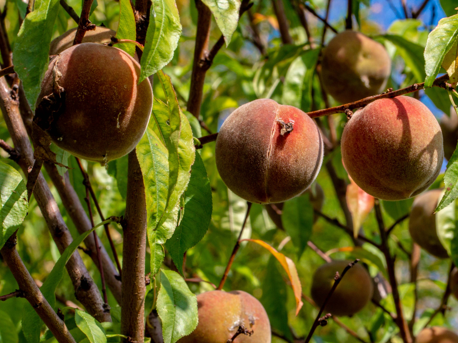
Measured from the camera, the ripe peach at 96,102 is 41.1cm away.
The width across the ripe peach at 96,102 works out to 6.4cm.
